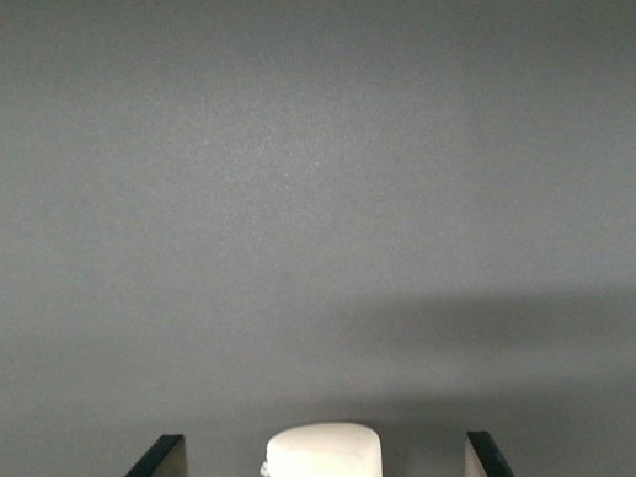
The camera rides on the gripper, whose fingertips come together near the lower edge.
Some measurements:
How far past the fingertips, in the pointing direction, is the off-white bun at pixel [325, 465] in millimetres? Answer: Roughly 93 millimeters
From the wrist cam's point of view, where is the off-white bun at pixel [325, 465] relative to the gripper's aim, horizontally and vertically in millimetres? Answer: Left: 8 millimeters, down: 46 millimeters
